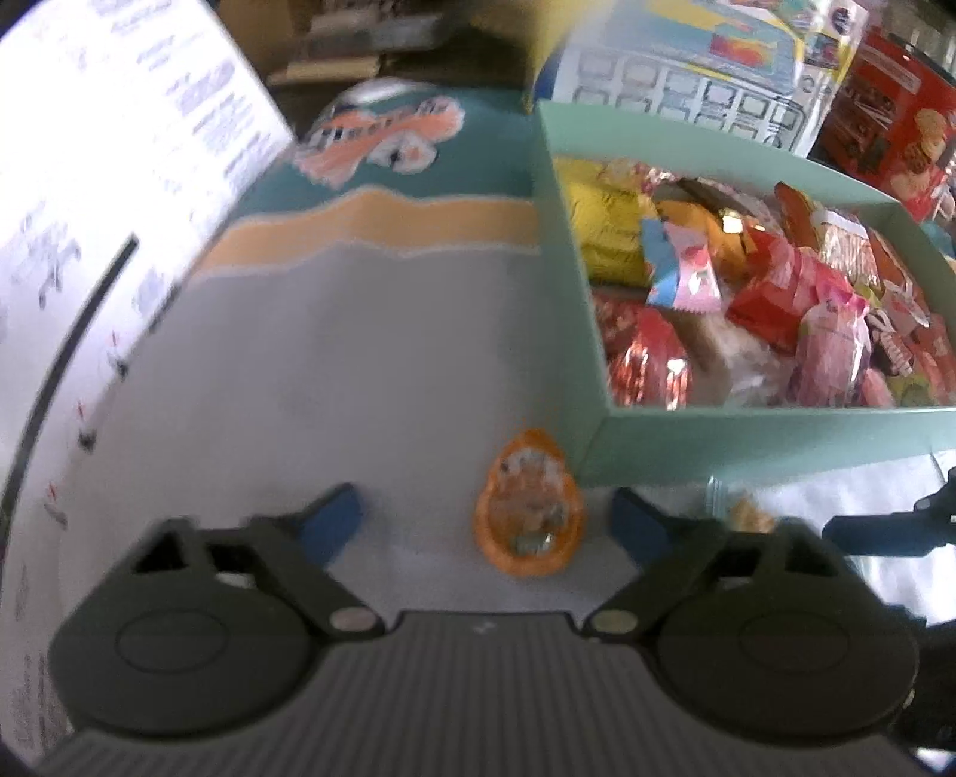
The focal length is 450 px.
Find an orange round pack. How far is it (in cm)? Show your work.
Pixel: (529, 511)
Endpoints: (484, 486), (584, 524)
Apparent span = √((584 − 484)² + (524 − 486)²) = 107 px
Physical span ≈ 3.8 cm
Depth = focal length × physical span ÷ apparent span = 450 × 3.8 ÷ 107 = 16.0 cm
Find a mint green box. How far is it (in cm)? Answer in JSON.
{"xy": [612, 446], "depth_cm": 13.6}
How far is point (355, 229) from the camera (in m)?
0.239
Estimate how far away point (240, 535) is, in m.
0.082
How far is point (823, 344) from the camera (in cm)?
16.5
